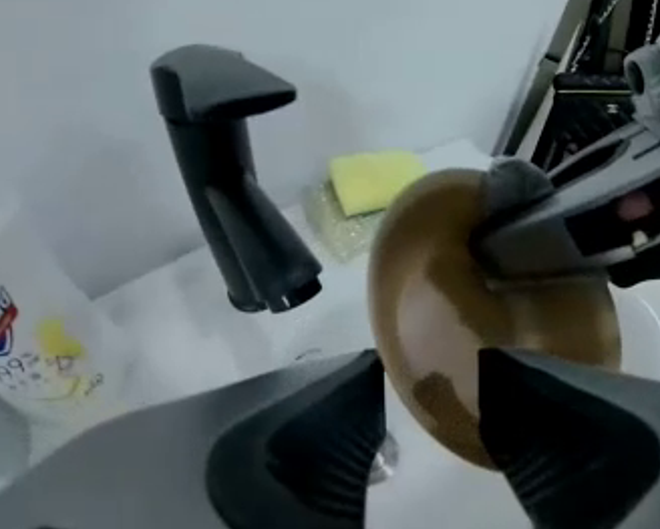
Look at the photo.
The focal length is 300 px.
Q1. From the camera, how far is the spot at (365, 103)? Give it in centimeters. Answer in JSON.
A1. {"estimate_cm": 28.6}

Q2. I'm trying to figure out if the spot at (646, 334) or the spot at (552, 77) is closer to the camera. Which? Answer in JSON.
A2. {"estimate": "spot at (646, 334)"}

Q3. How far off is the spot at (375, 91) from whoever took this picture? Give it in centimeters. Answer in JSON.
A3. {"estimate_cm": 28.1}

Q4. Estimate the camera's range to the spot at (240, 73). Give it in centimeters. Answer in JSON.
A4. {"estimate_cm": 8.7}

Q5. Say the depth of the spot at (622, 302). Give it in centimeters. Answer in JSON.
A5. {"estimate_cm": 21.8}

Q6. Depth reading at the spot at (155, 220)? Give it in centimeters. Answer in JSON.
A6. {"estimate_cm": 25.8}

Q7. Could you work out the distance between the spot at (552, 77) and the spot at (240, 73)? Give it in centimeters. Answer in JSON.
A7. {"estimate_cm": 53.2}

